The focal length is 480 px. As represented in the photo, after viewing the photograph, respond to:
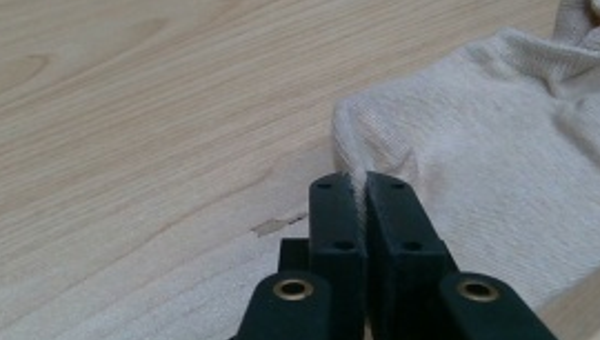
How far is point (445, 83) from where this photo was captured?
0.15 m

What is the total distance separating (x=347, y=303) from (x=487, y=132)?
8.2 cm

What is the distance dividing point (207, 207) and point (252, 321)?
93 mm

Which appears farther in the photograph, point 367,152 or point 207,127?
point 207,127

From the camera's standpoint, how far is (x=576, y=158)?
0.13m

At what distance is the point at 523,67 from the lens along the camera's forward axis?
0.16 meters

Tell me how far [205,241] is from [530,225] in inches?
3.57

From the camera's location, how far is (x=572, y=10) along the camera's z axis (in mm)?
166

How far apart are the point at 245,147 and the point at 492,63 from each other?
88 millimetres

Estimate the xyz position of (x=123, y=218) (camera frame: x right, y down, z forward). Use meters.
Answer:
(-0.055, 0.015, 0.150)

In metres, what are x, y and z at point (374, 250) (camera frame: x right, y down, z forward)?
(0.014, 0.015, 0.088)

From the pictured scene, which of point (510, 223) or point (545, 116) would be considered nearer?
point (510, 223)

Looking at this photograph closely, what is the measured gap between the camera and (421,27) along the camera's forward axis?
0.720 ft

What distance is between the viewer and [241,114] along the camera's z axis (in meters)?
0.18

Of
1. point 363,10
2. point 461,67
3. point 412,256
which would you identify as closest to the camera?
point 412,256

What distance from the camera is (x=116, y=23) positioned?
20.7 centimetres

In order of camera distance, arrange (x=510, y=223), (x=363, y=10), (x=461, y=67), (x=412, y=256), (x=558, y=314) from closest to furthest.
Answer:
(x=412, y=256) < (x=510, y=223) < (x=558, y=314) < (x=461, y=67) < (x=363, y=10)

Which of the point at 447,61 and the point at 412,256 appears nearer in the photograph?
the point at 412,256

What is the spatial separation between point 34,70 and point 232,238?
10.8cm

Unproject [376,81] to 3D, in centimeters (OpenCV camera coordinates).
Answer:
(3.1, -3.6, 19.5)

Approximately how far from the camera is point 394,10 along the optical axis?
0.742 feet

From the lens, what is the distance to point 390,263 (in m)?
0.08

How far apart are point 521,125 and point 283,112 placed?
8.3 cm
